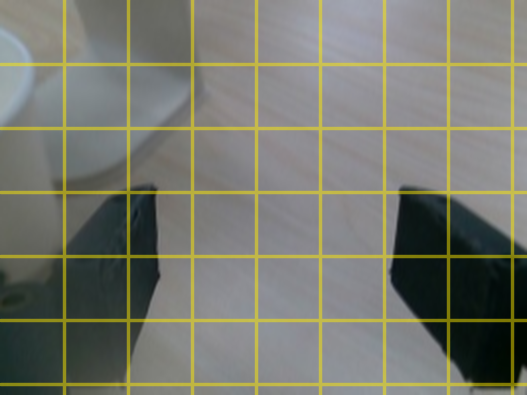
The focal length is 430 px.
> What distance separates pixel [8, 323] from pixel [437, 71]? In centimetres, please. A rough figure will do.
From pixel [8, 323] to pixel [437, 71] it is 31 cm.
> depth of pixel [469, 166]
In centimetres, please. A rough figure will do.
The distance between the camera and pixel [469, 166] comes out to 25 cm.
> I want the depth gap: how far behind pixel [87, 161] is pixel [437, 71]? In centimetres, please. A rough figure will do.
Seen from the camera, pixel [437, 71] lies further off than pixel [87, 161] by about 5 cm.
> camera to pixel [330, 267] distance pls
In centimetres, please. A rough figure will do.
In this image, the depth of pixel [330, 267] is roughly 22 cm.
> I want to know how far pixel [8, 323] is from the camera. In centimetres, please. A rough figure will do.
Pixel [8, 323] is at a depth of 6 cm.
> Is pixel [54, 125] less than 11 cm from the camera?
No.
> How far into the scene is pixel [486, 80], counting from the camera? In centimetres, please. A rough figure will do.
The distance between the lens and pixel [486, 80] is 30 cm.
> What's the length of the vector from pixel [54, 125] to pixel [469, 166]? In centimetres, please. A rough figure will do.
The Euclidean distance from pixel [54, 125] to pixel [469, 166] measures 25 cm.
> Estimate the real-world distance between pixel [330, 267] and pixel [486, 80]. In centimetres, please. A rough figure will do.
Measured point to point, pixel [330, 267] and pixel [486, 80] are 18 cm apart.
